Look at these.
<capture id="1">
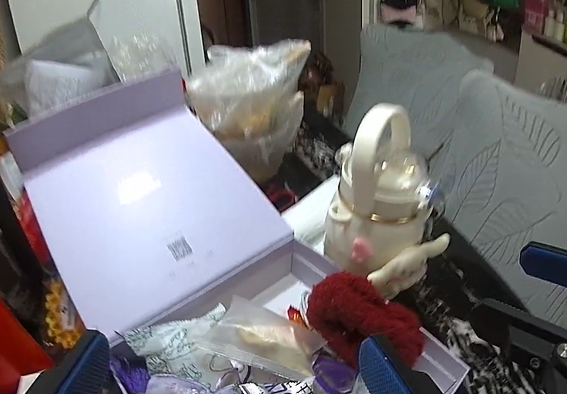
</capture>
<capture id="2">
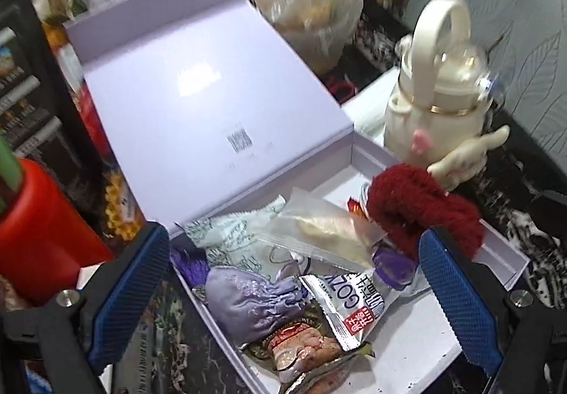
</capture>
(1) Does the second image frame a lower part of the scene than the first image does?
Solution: yes
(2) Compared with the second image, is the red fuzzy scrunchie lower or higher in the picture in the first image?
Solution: lower
